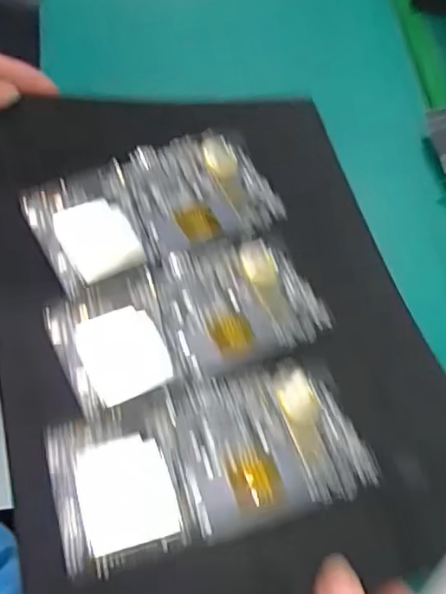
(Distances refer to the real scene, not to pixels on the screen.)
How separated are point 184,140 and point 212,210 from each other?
0.178ft

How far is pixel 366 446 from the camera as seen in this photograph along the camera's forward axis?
318mm

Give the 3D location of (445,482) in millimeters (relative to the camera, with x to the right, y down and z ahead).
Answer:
(120, 100, 318)

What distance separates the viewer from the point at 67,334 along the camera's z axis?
0.336m

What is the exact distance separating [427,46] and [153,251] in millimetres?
314

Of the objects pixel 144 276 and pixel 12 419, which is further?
pixel 144 276

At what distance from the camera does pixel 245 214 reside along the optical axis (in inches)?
15.72

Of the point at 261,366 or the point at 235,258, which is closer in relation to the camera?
the point at 261,366

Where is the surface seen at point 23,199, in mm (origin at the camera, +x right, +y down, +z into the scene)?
(-117, -57, 366)

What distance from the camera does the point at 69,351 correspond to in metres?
0.329

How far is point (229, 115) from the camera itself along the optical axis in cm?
43.9

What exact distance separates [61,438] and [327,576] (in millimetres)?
143

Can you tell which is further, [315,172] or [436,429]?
[315,172]

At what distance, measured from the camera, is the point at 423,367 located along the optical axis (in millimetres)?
360

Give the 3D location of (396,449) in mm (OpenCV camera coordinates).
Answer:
(94, 82, 322)

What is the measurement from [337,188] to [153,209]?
0.143 metres

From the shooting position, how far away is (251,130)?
0.436m

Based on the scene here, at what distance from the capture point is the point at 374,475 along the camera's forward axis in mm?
309

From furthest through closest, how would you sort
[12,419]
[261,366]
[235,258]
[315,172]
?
[315,172]
[235,258]
[261,366]
[12,419]

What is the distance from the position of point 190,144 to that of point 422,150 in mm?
193

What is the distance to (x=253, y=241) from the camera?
393 millimetres

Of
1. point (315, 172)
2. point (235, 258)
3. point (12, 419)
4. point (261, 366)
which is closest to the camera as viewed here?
point (12, 419)

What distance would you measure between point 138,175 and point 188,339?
0.116 m
